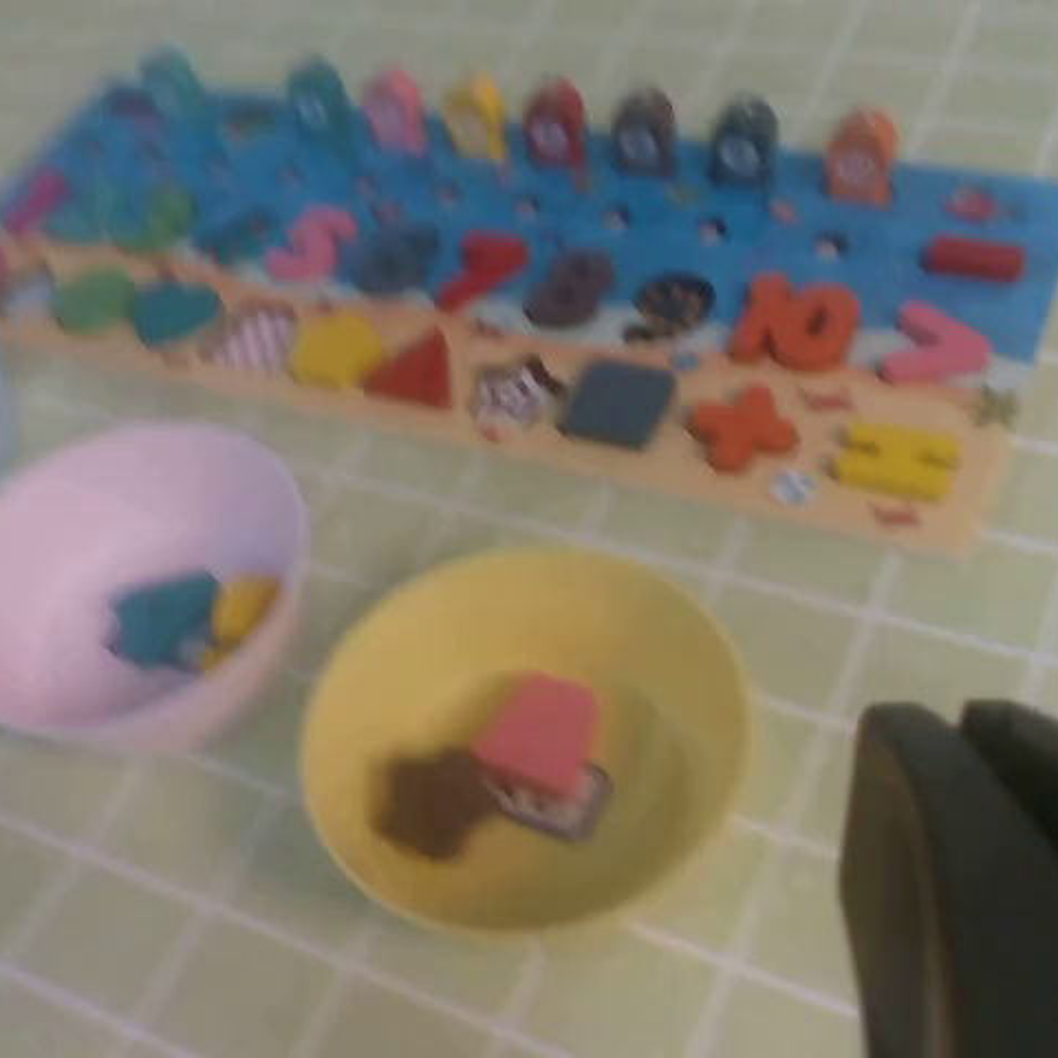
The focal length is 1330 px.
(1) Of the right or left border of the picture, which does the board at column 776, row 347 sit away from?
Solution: Left
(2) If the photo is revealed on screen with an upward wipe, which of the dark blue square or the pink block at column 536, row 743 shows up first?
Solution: The pink block
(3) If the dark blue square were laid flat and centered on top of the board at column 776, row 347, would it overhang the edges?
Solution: No
